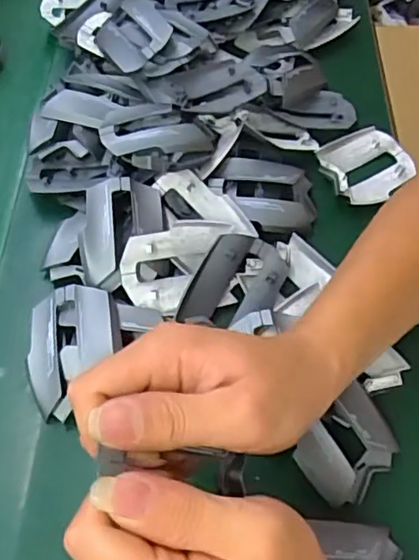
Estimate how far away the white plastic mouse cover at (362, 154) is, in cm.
47.1
